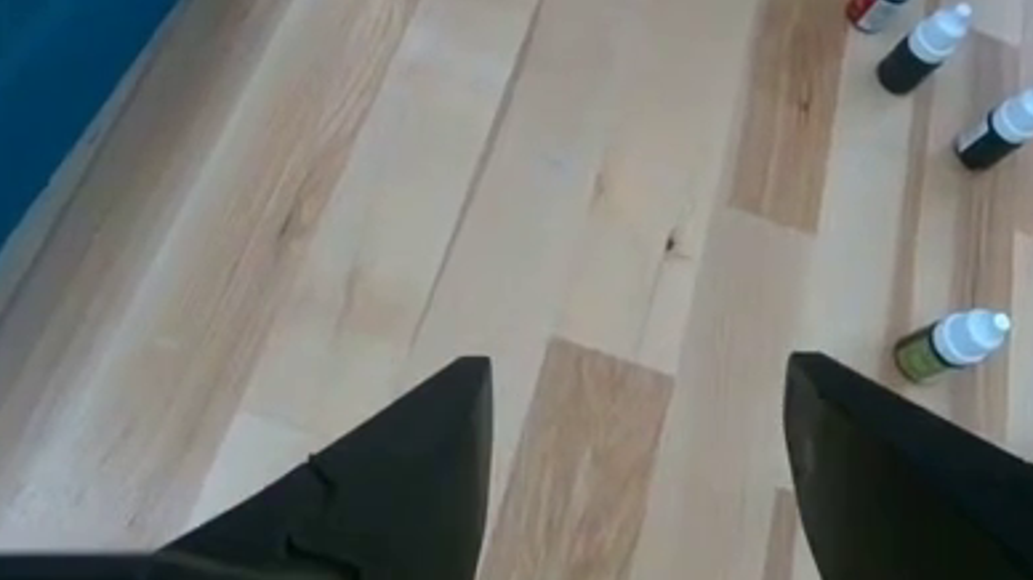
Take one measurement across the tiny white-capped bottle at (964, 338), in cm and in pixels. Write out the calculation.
Physical size ≈ 4.6 cm
Endpoints: (895, 361), (1011, 323)
Apparent size = sqrt((1011 - 895)^2 + (361 - 323)^2) = 122 px
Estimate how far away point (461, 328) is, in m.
0.29
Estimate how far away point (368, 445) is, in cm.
7.9
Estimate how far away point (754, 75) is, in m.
0.36
